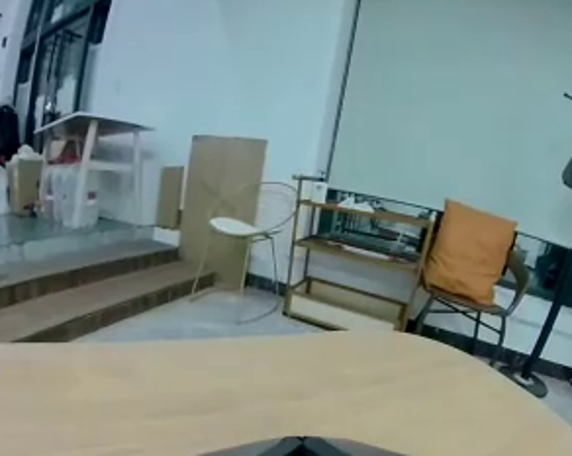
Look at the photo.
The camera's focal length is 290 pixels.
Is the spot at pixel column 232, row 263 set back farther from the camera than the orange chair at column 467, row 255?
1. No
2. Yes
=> 2
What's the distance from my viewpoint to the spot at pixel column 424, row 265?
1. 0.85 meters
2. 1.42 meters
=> 2
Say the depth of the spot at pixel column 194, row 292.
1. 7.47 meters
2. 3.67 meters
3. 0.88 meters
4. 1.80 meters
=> 4
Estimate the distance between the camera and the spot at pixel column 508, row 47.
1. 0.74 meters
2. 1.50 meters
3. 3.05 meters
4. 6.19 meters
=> 2
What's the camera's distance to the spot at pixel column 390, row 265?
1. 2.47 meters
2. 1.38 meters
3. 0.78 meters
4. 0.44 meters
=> 2
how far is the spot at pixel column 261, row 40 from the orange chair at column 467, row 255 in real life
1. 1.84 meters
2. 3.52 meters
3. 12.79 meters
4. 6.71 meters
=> 1
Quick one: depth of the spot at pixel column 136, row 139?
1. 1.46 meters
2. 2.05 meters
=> 2
